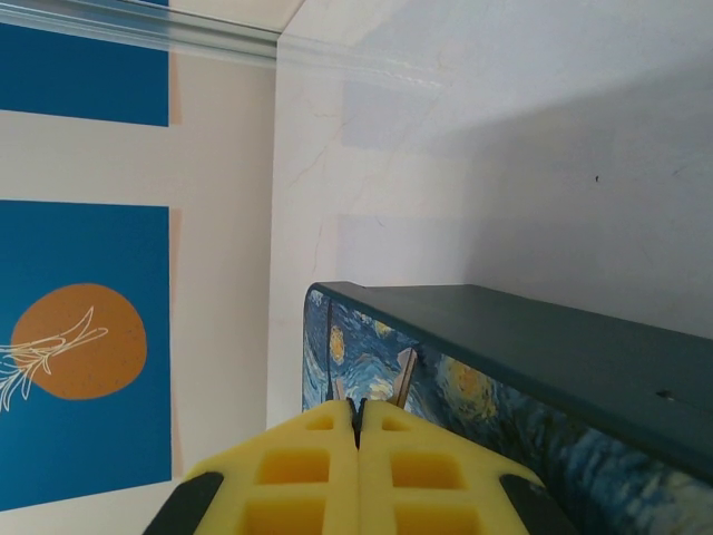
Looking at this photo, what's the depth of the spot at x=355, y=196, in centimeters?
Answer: 32.3 cm
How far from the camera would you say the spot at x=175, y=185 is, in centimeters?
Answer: 60.2 cm
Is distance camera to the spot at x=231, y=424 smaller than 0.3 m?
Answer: no
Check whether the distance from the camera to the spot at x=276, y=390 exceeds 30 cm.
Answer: yes
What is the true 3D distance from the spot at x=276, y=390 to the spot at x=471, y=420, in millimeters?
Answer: 498 mm
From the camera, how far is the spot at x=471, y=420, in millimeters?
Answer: 85 mm
